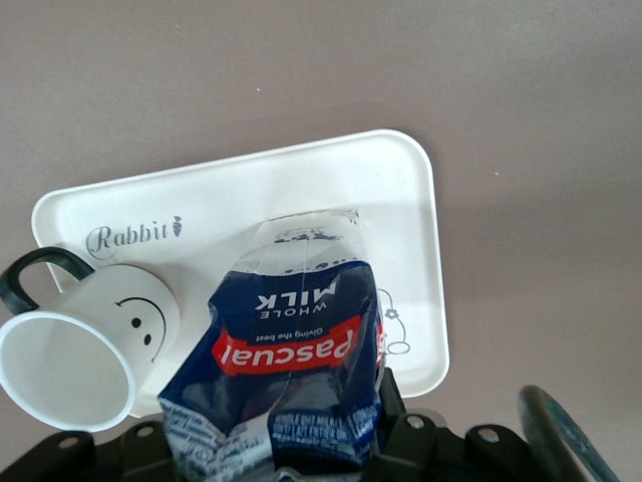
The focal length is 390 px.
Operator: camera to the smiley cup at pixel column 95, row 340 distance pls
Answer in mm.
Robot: 258
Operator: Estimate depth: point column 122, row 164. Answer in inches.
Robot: 11.4
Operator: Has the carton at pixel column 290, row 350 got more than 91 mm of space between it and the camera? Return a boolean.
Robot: True
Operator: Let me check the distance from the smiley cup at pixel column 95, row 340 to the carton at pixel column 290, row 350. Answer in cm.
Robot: 19.5
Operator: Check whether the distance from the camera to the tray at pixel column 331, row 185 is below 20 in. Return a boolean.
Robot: True
